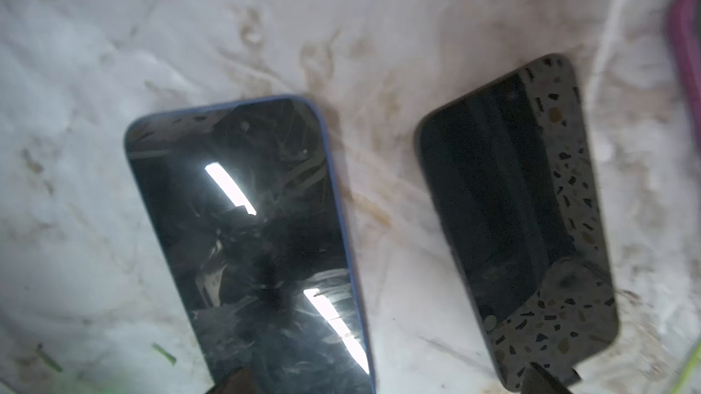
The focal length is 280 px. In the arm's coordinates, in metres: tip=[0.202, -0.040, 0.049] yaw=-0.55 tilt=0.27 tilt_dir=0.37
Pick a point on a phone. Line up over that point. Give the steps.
Phone: at (504, 153)
Going straight down, the gripper lands at: (374, 310)
Offset right in the picture ≈ 0.055 m
Offset up in the picture ≈ 0.069 m
Picture right, in the arm's axes = (cos(yaw), sin(yaw)) = (cos(-0.55), sin(-0.55)) = (0.853, -0.523)
Picture up, in the arm's axes = (-sin(yaw), cos(yaw)) = (0.523, 0.853)
Move = offset right × picture right + offset up × picture up = 0.055 × (0.853, -0.523) + 0.069 × (0.523, 0.853) = (0.083, 0.030) m
New position = tip + move = (0.202, -0.040) + (0.083, 0.030) = (0.285, -0.010) m
Length of the move = √(0.083² + 0.030²) = 0.088 m
Lined up to begin with (within 0.02 m)? 0.088 ≥ 0.02, so no
